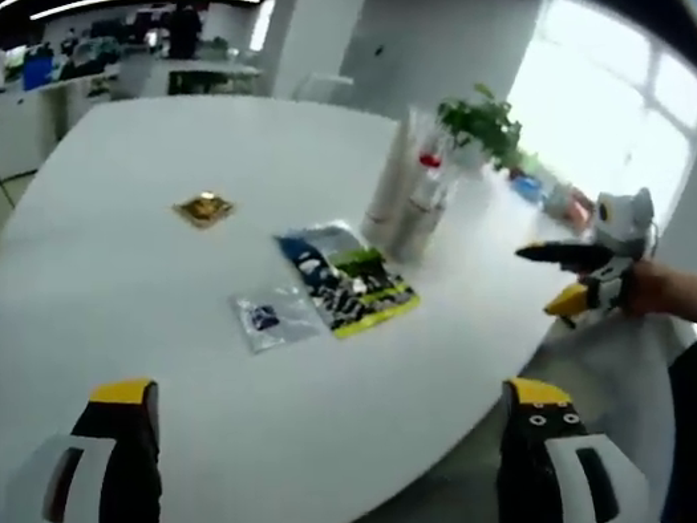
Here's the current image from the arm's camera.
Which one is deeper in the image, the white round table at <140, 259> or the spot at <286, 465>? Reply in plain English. That would be the white round table at <140, 259>.
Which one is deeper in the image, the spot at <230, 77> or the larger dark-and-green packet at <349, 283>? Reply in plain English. That would be the spot at <230, 77>.
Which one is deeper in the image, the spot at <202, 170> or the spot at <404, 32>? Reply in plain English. That would be the spot at <404, 32>.
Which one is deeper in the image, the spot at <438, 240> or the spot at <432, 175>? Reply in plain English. That would be the spot at <438, 240>.
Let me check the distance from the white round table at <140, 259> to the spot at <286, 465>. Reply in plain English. I'd say 241 mm.
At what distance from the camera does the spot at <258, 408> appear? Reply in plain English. The camera is 180 mm from the spot at <258, 408>.
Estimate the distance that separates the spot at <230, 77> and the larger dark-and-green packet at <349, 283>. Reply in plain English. About 3451 mm.
